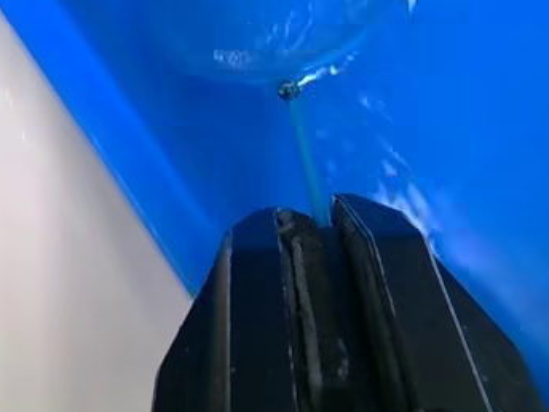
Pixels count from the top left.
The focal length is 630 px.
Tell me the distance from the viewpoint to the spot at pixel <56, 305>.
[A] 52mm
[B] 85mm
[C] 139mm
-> C
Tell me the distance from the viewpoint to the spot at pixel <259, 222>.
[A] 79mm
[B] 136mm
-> A
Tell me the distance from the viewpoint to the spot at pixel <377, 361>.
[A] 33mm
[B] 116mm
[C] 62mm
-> C
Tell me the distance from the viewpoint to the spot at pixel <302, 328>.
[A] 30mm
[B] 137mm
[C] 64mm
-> C
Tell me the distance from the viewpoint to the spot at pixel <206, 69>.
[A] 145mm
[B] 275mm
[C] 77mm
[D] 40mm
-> A
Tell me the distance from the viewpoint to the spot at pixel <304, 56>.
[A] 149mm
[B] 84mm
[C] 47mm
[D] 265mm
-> A
